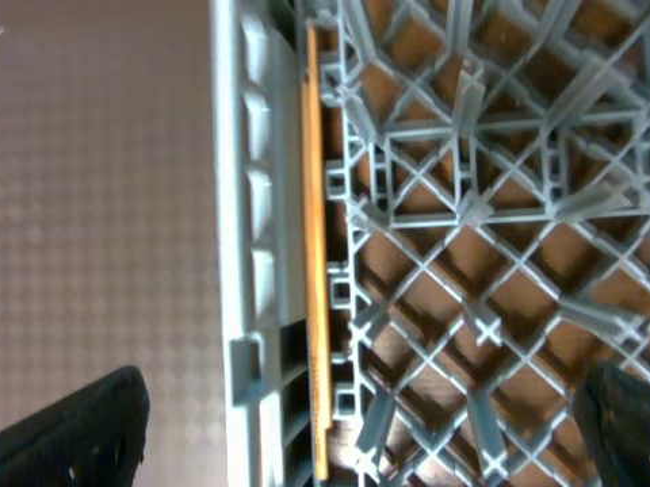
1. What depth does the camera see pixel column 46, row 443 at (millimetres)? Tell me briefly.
Somewhere near 69 mm.
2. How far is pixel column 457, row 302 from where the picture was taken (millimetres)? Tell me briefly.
Approximately 266 mm.
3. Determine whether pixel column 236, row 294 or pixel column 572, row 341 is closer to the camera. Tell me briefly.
Going with pixel column 236, row 294.
